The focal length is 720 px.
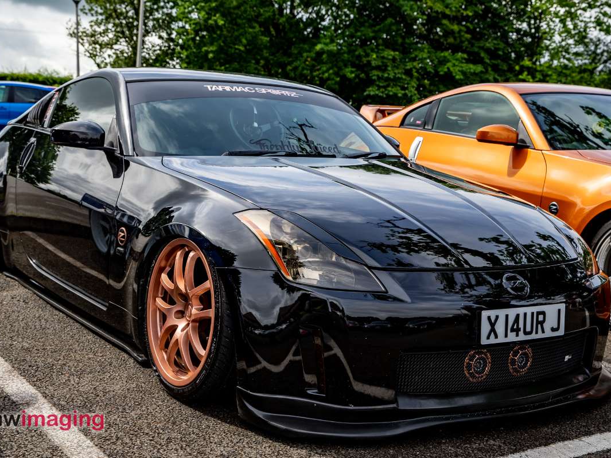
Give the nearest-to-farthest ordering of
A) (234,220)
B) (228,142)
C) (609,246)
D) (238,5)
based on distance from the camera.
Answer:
(234,220) → (228,142) → (609,246) → (238,5)

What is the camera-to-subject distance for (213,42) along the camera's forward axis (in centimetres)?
2779

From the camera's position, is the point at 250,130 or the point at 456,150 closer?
the point at 250,130

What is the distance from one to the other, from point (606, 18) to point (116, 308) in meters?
33.2

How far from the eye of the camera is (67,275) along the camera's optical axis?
140 inches

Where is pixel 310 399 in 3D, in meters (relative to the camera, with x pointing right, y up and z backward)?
(0.01, -0.56, -2.36)

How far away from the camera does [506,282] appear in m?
2.54

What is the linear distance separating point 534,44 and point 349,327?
2951cm

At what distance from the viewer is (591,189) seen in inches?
171

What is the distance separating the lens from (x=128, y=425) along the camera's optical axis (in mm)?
2486

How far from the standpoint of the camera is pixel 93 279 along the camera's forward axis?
10.8 feet

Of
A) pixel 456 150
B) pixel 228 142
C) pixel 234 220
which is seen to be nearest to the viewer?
pixel 234 220

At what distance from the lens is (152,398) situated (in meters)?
2.76

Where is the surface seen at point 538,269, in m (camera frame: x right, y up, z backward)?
(0.86, -0.15, -2.66)

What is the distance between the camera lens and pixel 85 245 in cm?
333

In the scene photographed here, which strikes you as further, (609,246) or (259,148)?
(609,246)

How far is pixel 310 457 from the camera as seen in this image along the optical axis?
7.59ft

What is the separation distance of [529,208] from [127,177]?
181 centimetres

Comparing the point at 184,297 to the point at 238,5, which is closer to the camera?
the point at 184,297

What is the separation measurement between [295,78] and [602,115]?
77.9 feet

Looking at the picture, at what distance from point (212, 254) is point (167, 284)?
357mm

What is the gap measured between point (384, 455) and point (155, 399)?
930 mm

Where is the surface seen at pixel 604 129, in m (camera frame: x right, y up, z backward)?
(2.07, 0.69, -5.02)
